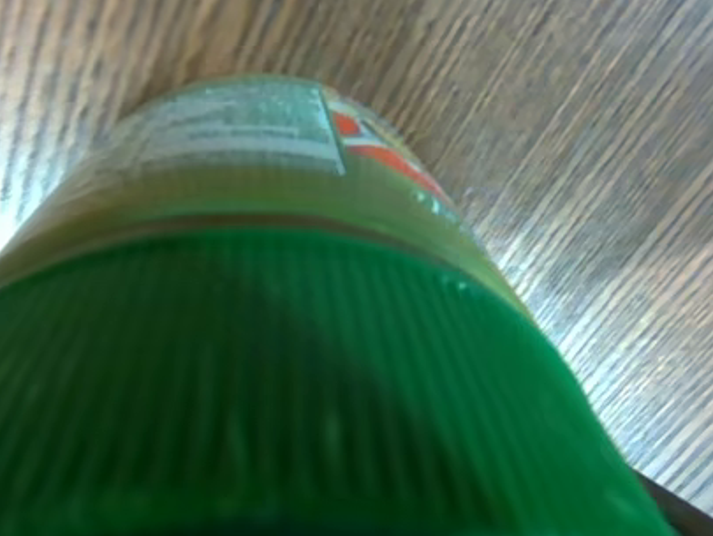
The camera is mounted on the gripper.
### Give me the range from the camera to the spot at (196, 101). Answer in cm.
Roughly 8.7 cm

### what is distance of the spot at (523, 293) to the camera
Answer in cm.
Roughly 12.3 cm

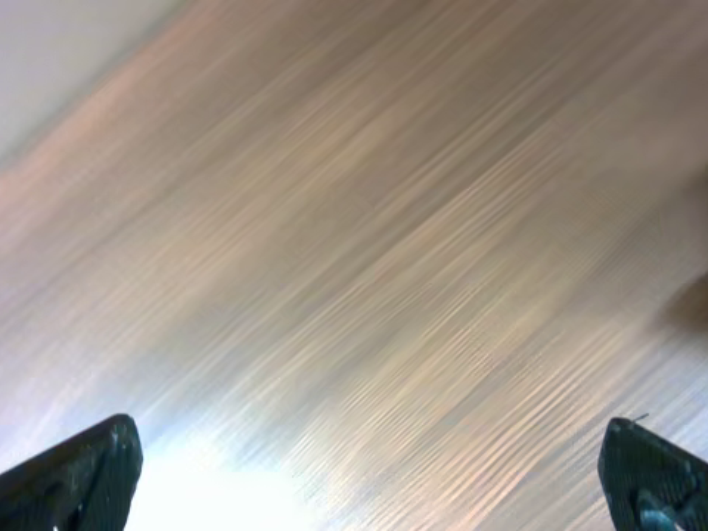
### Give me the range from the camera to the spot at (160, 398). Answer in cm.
Roughly 29.3 cm

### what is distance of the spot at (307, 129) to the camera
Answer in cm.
Roughly 31.7 cm

